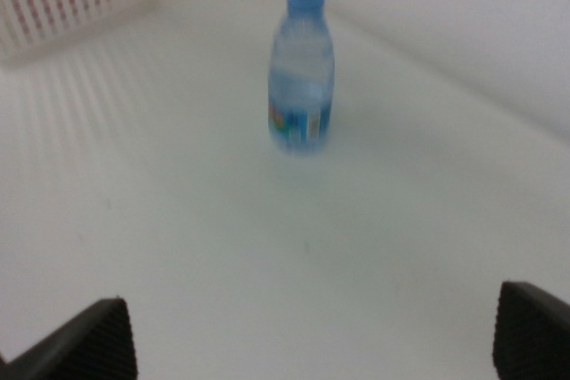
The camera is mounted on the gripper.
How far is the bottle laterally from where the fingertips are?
2mm to the left
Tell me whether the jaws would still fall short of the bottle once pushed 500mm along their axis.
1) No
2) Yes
1)
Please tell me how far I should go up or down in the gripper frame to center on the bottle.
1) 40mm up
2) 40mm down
1)
